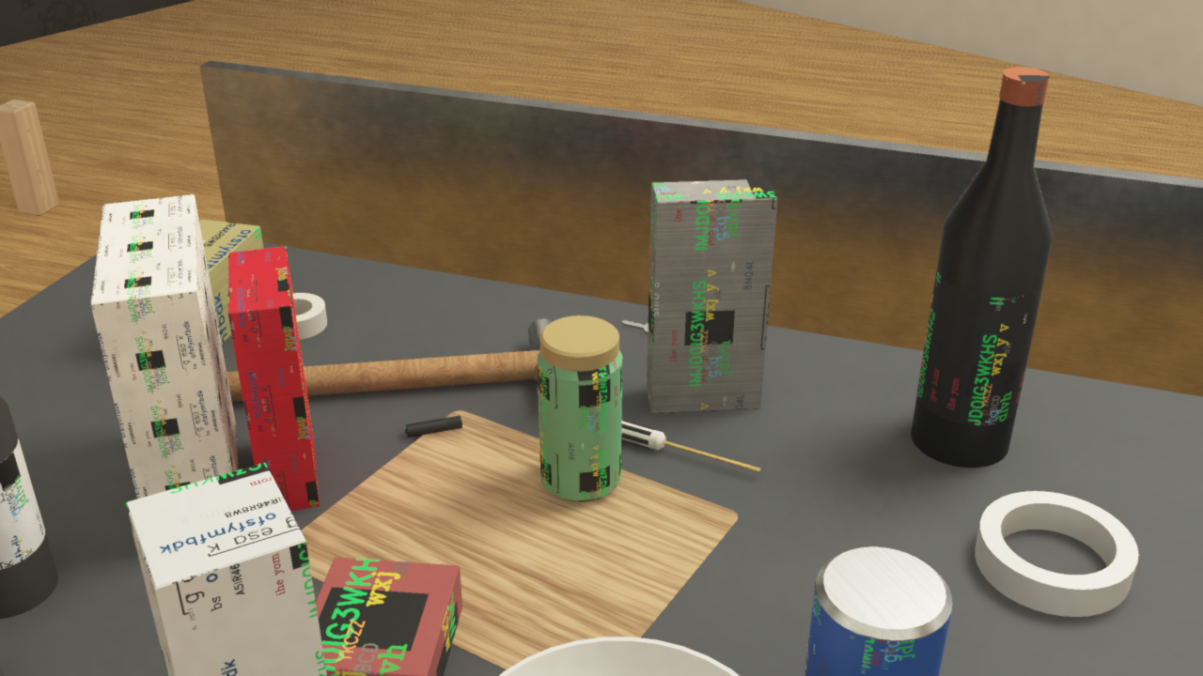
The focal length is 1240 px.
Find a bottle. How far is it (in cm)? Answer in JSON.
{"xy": [987, 291], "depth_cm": 88.1}
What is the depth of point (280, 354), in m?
0.844
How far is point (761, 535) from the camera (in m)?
0.888
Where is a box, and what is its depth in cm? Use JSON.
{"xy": [163, 345], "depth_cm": 79.3}
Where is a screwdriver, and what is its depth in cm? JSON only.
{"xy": [660, 440], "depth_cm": 96.8}
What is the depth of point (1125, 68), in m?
3.701
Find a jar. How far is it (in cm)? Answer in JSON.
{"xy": [580, 407], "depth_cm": 87.0}
